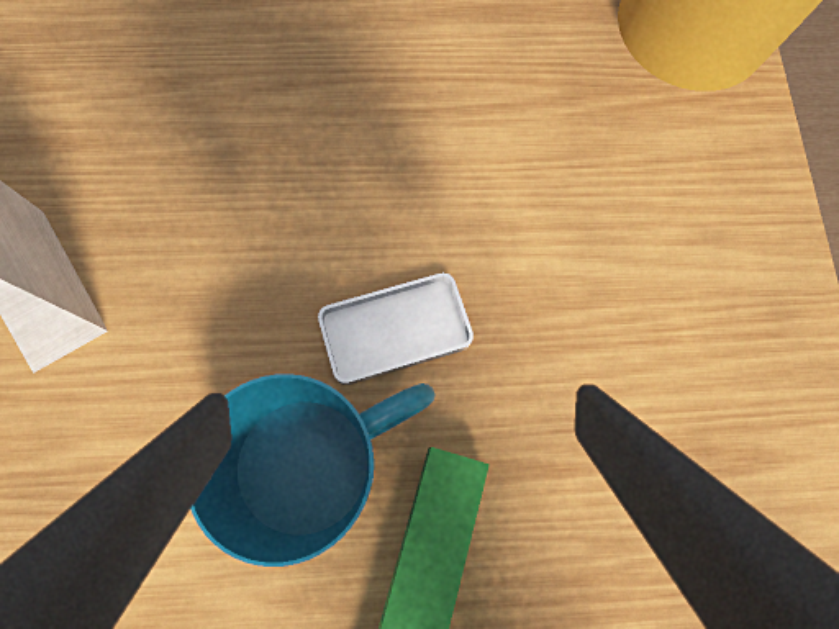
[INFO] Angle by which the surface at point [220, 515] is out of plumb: 2 deg
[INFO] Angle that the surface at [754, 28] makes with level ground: 89 deg
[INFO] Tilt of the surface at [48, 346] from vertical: 0 deg
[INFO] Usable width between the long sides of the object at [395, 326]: 39 mm
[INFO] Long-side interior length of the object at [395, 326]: 71 mm
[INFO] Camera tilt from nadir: 15 deg
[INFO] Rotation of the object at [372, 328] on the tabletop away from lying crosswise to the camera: 18 deg
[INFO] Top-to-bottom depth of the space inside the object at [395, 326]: 8 mm
